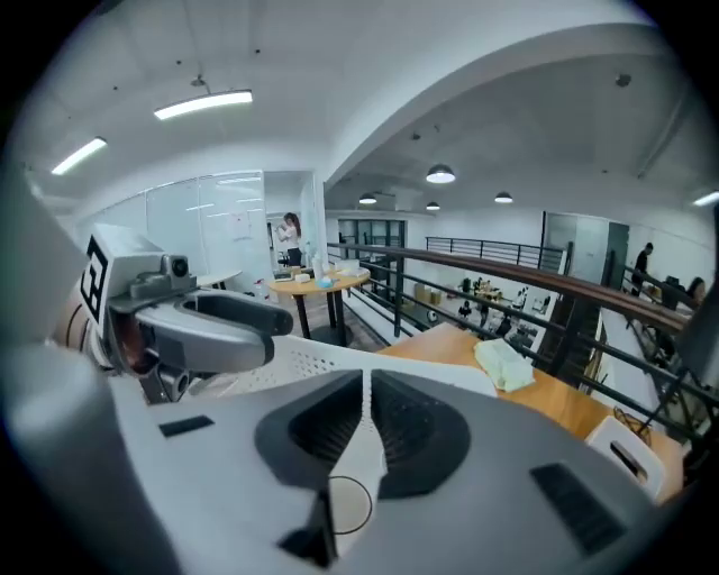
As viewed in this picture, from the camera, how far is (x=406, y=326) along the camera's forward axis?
5.656ft

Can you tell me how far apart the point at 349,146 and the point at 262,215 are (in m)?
1.76

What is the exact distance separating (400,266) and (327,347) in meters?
1.27

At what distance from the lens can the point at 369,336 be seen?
187.2 cm

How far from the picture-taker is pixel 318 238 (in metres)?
2.94

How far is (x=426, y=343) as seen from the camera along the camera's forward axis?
54.8 cm

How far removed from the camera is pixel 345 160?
189.9 centimetres

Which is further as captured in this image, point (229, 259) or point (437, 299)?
point (437, 299)

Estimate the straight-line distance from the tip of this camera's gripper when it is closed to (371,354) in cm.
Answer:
12.2

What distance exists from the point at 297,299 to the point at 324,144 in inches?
108.67

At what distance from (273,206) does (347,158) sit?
2.18 meters

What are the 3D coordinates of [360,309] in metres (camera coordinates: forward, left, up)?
(2.290, 0.110, -0.322)

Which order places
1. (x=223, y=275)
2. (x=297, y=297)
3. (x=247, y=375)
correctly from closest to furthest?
(x=247, y=375) < (x=297, y=297) < (x=223, y=275)

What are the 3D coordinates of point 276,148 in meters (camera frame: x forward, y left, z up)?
(2.121, 1.500, 2.259)

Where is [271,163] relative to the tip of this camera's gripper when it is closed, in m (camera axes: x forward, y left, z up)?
(2.077, 1.580, 2.065)

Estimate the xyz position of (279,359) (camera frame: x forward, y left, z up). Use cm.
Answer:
(26.9, 16.0, -13.3)

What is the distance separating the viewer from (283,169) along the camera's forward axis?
230.3cm

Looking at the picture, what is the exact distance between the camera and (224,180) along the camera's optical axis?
6.400 ft

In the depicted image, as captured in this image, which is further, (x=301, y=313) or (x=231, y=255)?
(x=231, y=255)

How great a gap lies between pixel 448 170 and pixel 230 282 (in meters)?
4.06

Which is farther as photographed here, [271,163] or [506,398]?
[271,163]

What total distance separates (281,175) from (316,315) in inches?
98.33

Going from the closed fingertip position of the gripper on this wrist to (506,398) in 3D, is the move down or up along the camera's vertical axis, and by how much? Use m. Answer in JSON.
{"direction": "down", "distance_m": 0.227}

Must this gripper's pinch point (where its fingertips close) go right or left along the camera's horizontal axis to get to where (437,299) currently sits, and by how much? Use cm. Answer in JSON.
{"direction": "right", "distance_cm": 198.8}

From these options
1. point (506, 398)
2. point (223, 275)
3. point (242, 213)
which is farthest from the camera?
point (242, 213)

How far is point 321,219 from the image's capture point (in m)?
2.88

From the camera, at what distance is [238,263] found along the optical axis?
237.2 cm
